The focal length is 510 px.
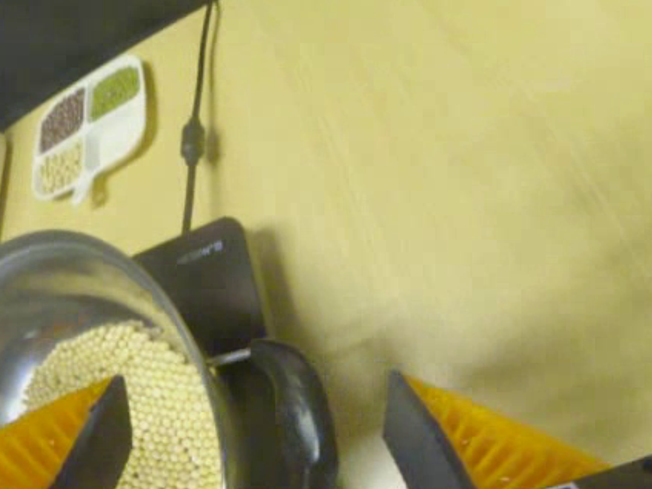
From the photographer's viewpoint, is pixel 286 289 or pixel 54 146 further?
pixel 54 146

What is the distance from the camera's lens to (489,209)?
29.2 centimetres

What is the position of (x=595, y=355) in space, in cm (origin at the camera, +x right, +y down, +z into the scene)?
(14.9, 7.2, 23.7)

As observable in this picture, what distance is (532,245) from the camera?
27.4cm

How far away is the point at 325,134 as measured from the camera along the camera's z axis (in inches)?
14.08

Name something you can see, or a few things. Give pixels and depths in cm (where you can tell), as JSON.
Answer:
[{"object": "power cord", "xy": [194, 125]}, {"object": "pale wooden tabletop", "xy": [574, 133], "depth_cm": 28.7}]

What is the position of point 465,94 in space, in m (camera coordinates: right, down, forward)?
(0.102, -0.117, 0.327)

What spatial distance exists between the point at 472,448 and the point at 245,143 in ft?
1.072

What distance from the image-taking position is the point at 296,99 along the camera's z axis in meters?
0.382

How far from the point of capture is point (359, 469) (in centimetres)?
25.9

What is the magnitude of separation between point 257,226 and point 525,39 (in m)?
0.259

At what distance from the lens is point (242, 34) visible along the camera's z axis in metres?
0.440

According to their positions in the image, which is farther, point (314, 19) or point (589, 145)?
point (314, 19)

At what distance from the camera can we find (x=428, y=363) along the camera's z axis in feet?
0.889

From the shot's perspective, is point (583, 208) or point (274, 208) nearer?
point (583, 208)

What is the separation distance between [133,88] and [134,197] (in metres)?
0.135

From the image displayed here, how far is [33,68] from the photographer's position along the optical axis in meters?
0.455
